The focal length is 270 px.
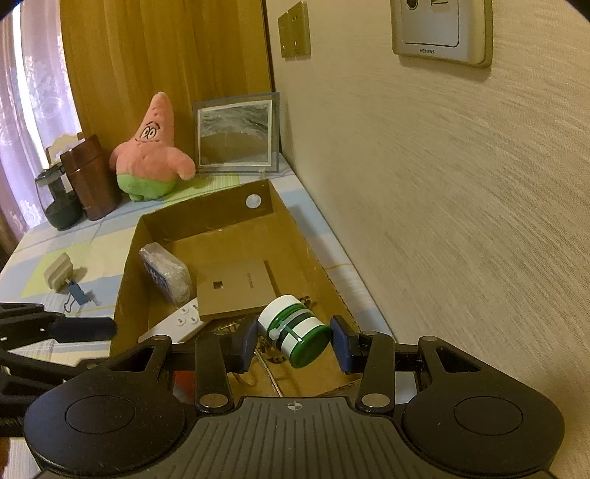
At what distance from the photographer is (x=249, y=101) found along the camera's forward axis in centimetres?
51.5

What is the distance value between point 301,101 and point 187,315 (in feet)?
1.197

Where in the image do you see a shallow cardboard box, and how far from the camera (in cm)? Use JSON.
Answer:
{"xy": [129, 265], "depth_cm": 29.6}

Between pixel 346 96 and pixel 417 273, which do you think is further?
pixel 346 96

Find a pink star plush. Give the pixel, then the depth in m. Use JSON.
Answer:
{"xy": [151, 155], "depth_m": 0.495}

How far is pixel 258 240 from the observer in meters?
0.403

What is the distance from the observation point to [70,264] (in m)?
0.370

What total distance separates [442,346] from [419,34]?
166 millimetres

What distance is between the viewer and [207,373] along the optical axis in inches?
2.68

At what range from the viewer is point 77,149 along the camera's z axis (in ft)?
1.460

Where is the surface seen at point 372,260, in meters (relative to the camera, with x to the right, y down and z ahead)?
(0.085, 0.006, 0.294)

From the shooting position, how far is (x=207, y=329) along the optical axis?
0.287 metres

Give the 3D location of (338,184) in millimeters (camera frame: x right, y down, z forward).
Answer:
(57, -91, 347)

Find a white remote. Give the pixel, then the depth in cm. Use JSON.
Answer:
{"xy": [177, 324], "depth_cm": 27.5}

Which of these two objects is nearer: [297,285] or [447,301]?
[447,301]

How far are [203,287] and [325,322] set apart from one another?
0.144m

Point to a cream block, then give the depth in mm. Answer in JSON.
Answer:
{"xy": [57, 273], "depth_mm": 342}

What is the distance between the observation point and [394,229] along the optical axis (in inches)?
9.22

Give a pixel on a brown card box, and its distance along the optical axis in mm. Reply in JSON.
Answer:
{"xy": [236, 287], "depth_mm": 311}

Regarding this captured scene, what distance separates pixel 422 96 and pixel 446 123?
0.028m

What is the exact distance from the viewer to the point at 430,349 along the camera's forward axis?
79 millimetres

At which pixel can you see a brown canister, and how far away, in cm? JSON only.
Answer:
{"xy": [89, 177], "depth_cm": 48.9}

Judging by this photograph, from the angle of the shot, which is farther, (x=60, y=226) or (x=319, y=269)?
(x=60, y=226)
